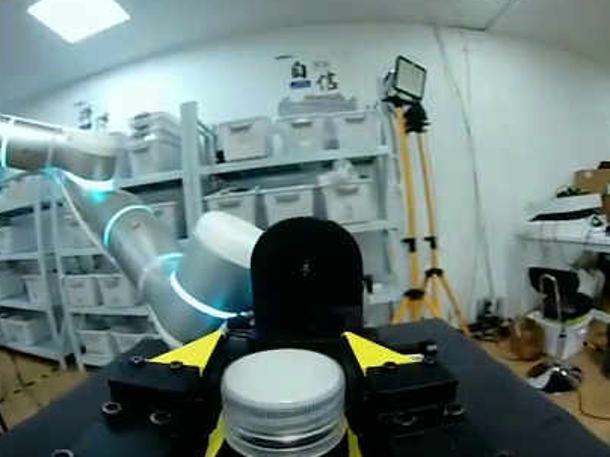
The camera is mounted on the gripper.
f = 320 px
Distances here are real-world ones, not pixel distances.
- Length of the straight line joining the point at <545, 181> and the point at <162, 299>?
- about 2.96 m
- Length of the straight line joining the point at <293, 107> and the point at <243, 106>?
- about 0.38 m
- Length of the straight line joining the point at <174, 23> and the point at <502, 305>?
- about 3.42 m
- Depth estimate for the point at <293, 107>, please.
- about 2.26 m
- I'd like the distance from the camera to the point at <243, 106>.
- about 2.27 m
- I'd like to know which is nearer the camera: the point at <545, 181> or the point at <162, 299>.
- the point at <162, 299>
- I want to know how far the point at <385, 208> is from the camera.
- about 2.10 m
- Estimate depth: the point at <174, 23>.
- about 1.94 m
